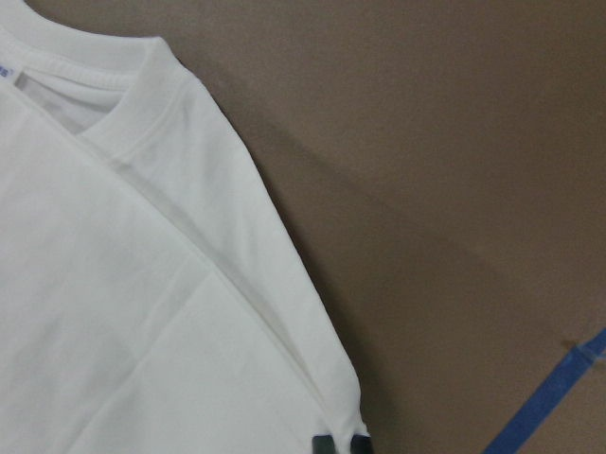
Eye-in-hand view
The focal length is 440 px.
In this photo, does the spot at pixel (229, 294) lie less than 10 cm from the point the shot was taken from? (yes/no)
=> no
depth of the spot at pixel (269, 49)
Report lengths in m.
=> It's about 0.209 m away.
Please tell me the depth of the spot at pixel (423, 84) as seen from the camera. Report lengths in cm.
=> It's roughly 19.7 cm from the lens.
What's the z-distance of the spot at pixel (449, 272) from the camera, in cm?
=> Roughly 19.1 cm from the viewpoint.
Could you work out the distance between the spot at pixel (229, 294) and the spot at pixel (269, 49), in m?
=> Close to 0.117 m.
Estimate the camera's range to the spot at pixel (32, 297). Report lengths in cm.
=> 22.5 cm from the camera.
